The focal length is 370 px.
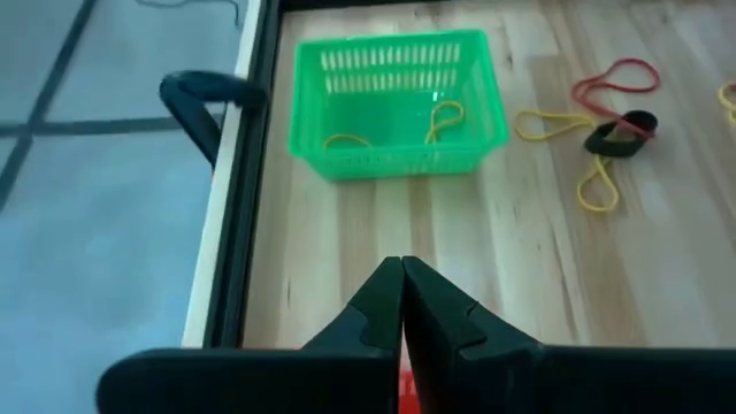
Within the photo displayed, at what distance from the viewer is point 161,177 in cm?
133.5

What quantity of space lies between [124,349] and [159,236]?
0.36m

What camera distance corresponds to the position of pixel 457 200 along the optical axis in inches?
11.29

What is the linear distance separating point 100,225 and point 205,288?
4.288 feet

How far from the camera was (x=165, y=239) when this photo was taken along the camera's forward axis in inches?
48.51

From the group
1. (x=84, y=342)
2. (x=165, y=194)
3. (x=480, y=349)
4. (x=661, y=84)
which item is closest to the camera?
(x=480, y=349)

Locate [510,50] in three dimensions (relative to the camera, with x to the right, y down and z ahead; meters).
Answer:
(0.130, -0.149, 0.344)

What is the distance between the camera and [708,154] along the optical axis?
0.940 ft

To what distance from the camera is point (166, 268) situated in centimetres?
119.1

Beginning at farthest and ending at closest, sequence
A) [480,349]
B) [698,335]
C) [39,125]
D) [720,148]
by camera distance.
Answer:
[39,125]
[720,148]
[698,335]
[480,349]

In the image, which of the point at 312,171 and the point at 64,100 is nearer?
the point at 312,171

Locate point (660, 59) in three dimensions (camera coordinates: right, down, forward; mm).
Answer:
(258, -134, 327)

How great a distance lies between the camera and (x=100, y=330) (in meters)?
1.13

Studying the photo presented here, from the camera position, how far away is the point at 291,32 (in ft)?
1.22

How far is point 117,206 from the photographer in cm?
130.1

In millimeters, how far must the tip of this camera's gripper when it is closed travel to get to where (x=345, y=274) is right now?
165

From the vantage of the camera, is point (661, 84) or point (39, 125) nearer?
point (661, 84)

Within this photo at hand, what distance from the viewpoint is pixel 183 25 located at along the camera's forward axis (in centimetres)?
166.6

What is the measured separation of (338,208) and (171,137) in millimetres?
1359

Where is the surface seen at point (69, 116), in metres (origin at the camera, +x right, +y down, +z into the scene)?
(-1.222, -0.380, 1.496)

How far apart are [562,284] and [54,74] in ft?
6.96

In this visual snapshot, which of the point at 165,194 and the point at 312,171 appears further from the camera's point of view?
the point at 165,194

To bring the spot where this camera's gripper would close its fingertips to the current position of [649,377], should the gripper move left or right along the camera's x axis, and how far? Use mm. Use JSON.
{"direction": "right", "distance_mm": 17}

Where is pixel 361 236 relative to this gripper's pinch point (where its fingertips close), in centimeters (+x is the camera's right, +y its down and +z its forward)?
(-1.7, 0.1, 17.1)

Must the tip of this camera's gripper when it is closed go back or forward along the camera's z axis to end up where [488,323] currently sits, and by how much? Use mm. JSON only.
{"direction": "back", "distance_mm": 44}

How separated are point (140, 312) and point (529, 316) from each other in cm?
123.3

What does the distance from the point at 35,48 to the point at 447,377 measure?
7.736 ft
